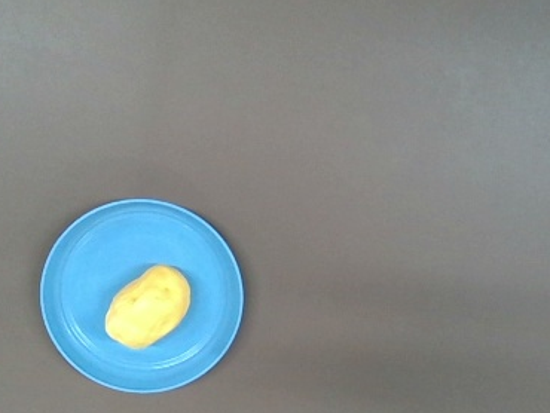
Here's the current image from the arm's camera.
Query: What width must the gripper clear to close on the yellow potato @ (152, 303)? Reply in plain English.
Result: I'd put it at 6.1 cm.
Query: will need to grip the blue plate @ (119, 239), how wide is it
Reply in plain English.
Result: I'd say 19.7 cm.
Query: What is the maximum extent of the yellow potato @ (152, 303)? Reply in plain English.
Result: Maybe 8.8 cm.
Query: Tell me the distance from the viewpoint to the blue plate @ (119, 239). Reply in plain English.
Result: It's roughly 57.1 cm from the lens.
